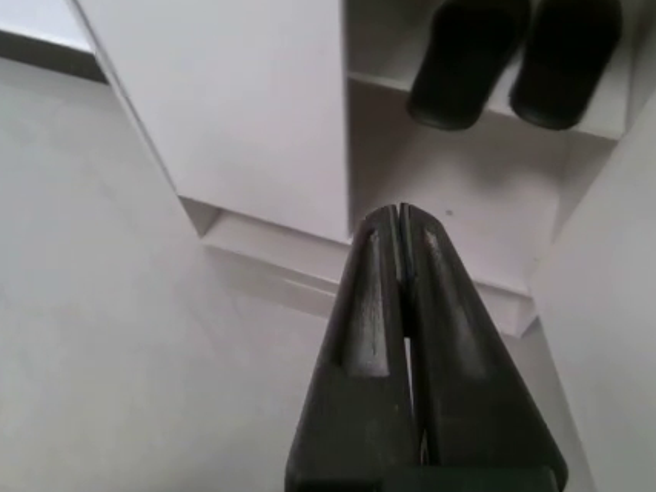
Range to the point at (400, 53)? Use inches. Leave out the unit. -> 23.0
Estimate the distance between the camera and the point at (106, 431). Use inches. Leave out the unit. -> 32.6
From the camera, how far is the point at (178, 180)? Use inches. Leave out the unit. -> 30.2
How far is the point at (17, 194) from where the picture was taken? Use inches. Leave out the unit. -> 41.2
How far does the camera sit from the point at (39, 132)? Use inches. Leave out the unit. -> 43.9
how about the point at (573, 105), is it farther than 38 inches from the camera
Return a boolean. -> False
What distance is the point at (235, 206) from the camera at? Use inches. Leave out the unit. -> 31.0
